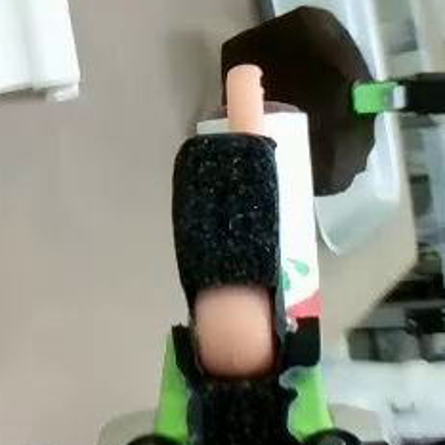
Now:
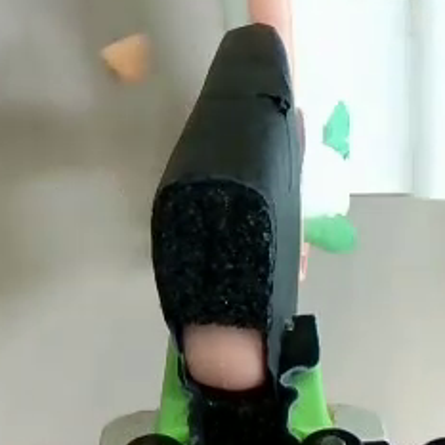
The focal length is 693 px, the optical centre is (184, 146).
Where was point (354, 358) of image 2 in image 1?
[84, 246]
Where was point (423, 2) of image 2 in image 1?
out of view
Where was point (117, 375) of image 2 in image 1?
out of view
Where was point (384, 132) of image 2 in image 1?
out of view
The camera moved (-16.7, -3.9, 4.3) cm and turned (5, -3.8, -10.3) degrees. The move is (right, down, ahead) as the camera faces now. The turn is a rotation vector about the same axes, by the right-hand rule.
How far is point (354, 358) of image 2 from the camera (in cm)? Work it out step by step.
Match in image 1: (84, 246)
Lens distortion: too large to triangulate
Depth by eye ≈ 43.7 cm
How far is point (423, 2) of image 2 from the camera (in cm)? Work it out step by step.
Match in image 1: out of view, so can't triangulate
Depth by eye ≈ 32.6 cm
